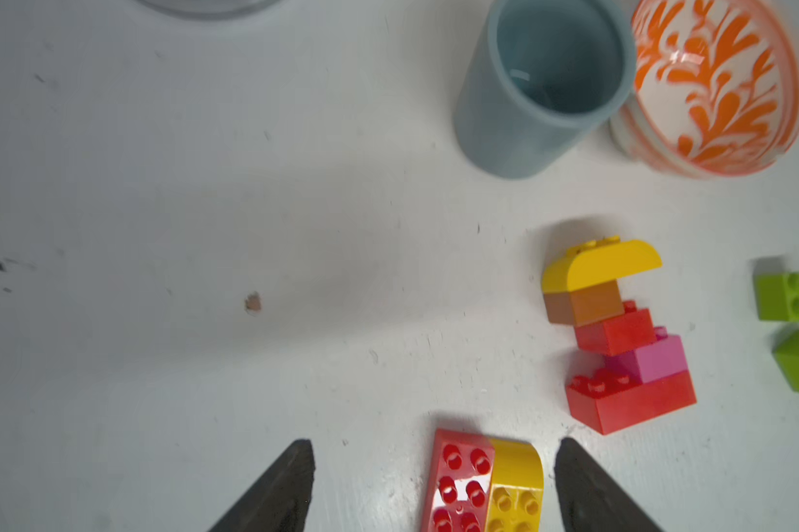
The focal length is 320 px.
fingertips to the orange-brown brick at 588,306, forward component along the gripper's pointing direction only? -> approximately 0.099 m
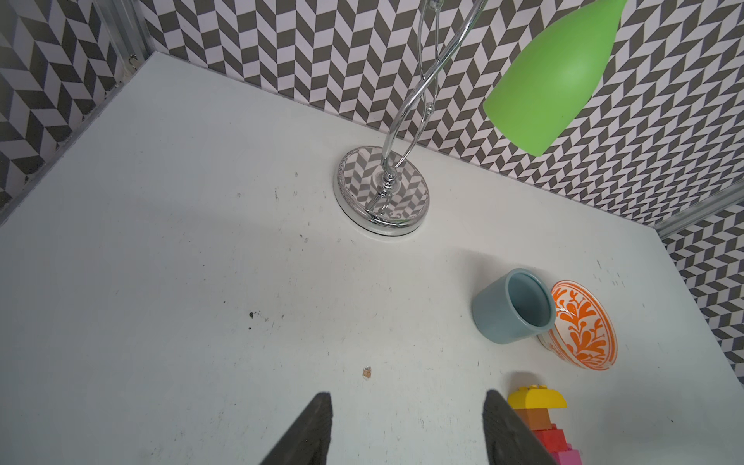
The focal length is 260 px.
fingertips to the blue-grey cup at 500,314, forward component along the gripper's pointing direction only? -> approximately 0.186 m
